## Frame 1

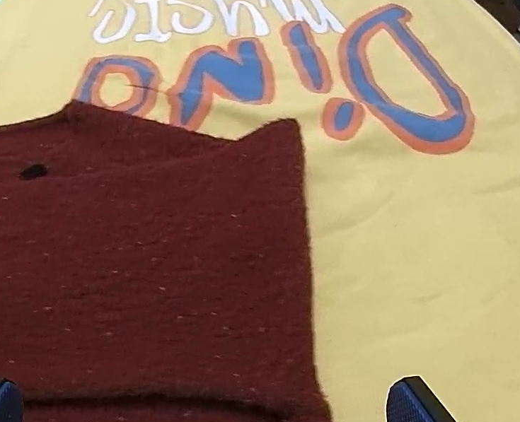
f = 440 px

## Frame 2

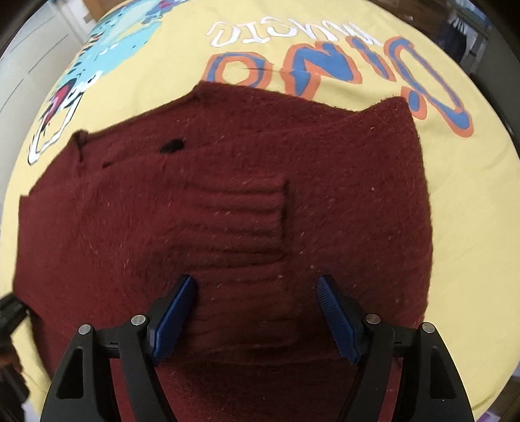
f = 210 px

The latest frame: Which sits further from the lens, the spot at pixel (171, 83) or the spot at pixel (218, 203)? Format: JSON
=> {"estimate": "spot at pixel (171, 83)"}
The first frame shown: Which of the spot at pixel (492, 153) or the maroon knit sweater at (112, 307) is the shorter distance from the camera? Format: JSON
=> {"estimate": "maroon knit sweater at (112, 307)"}
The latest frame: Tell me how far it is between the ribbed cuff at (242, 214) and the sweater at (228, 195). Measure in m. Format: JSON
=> {"estimate_m": 0.016}
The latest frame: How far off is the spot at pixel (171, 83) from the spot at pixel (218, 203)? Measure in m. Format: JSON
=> {"estimate_m": 0.176}
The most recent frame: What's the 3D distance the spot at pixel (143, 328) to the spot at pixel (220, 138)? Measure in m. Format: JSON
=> {"estimate_m": 0.130}
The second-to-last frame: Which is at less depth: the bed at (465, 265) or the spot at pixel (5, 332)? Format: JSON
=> {"estimate": "spot at pixel (5, 332)"}
